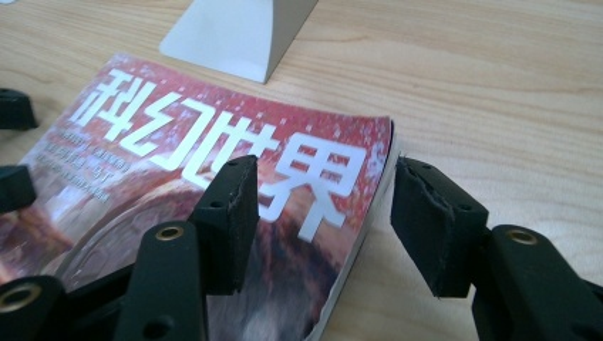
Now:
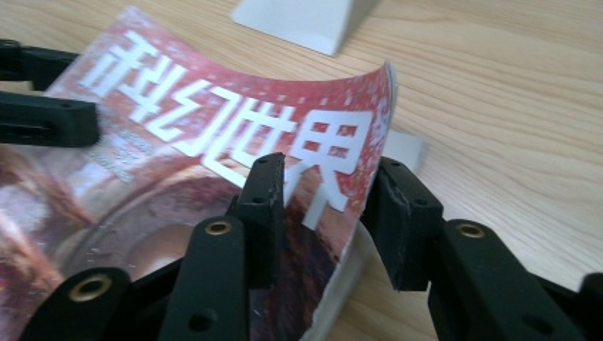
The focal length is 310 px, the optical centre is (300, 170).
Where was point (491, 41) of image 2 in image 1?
[405, 57]
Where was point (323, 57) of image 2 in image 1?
[255, 85]
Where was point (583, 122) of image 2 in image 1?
[486, 126]
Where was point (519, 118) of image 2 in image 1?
[435, 127]
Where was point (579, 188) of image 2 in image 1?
[487, 186]
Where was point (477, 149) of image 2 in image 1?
hidden
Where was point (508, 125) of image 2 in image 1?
[426, 135]
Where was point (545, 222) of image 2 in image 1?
hidden
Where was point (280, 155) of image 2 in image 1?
moved
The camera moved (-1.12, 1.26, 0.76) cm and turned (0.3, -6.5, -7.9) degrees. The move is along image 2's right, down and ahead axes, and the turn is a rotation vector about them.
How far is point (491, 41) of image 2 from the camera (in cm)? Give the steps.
Same point in image 1: (405, 57)
Lens distortion: small
Without the rotation = (405, 57) rotated by (-0.3, 6.5, 7.9) degrees = (461, 72)
Shift in y = 72 - 41 = 31 px
Pixels from centre = 72 - 170 = -98 px
Depth = (focal length × move down - pixels from centre × move ahead) / shift = (310 × 1.26 - (-98) × 0.76) / 31 = (390.6 - (-74.48)) / 31 = 465.08 / 31 = 15.0 cm
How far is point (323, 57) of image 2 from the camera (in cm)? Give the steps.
Same point in image 1: (255, 85)
Lens distortion: small
Without the rotation = (255, 85) rotated by (-0.3, 6.5, 7.9) degrees = (302, 84)
Shift in y = 84 - 57 = 27 px
Pixels from centre = 84 - 170 = -86 px
Depth = (focal length × move down - pixels from centre × move ahead) / shift = (310 × 1.26 - (-86) × 0.76) / 27 = (390.6 - (-65.36)) / 27 = 455.96 / 27 = 16.9 cm
